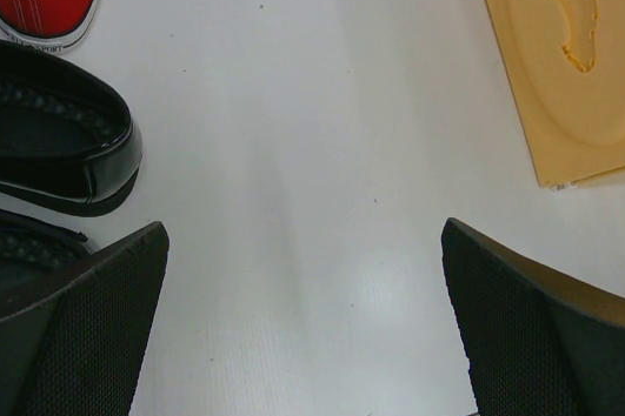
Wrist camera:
Operator: What's the along-axis gap between the gripper tips and the black dress shoe near (20, 120), in mm? Just the number.
Robot: 139
Operator: The black dress shoe near (20, 120), left or right of the fingertips, and how much, in mm? Just the number. Positive means right.
Robot: -186
